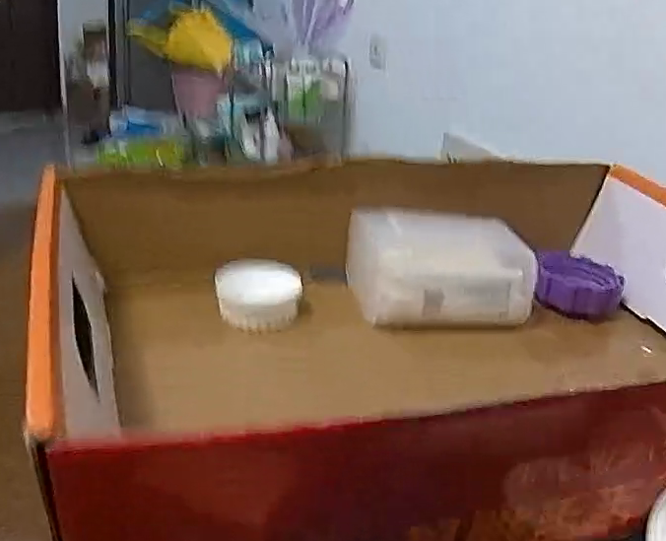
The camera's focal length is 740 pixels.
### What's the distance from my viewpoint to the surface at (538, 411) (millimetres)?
Roughly 176mm.

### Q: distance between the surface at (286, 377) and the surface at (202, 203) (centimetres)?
Roughly 10.6cm.

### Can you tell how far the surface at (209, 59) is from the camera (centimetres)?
Roughly 235.9cm.

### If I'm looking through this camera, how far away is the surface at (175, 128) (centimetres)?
Roughly 267.6cm.

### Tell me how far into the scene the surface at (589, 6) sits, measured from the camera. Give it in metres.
Roughly 1.100m.

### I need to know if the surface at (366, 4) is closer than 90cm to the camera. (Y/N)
N.

